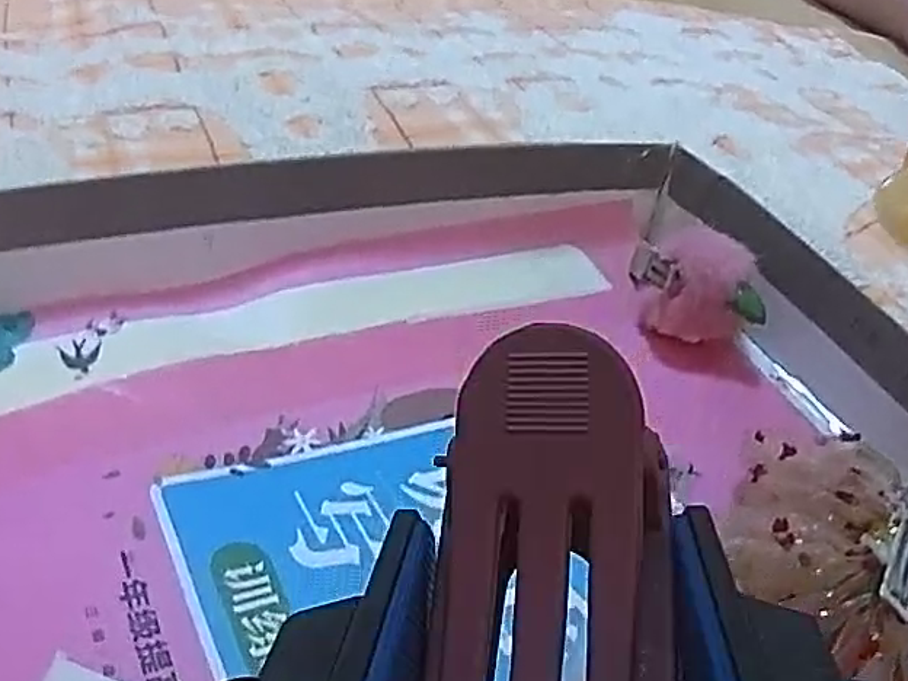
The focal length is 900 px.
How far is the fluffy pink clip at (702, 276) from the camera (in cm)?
27.7
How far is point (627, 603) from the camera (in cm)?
10.1
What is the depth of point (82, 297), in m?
0.225
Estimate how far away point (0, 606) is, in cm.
15.1
